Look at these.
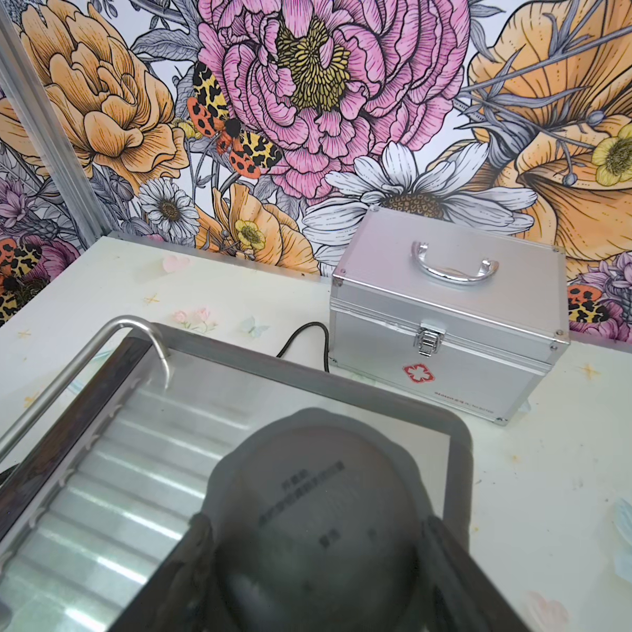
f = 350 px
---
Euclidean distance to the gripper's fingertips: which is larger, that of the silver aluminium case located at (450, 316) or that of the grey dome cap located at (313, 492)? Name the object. The silver aluminium case.
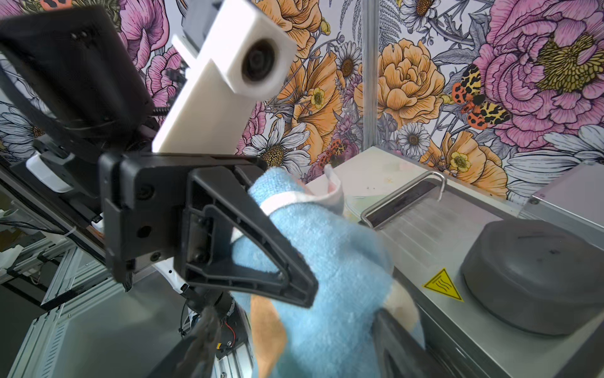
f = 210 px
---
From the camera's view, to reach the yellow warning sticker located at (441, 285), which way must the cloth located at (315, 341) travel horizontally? Right.
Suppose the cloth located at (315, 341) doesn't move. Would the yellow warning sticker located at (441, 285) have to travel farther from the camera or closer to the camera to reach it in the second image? Closer.
